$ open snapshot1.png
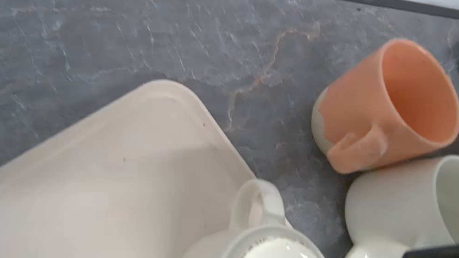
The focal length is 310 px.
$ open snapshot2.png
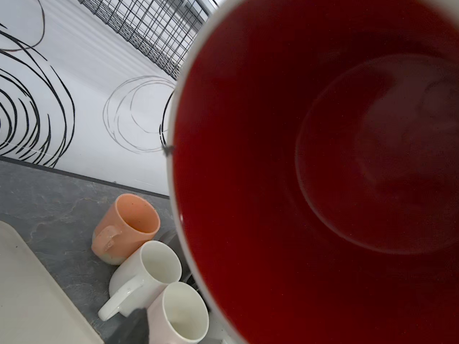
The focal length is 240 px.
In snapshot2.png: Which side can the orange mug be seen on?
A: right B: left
B
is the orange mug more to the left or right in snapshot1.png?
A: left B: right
B
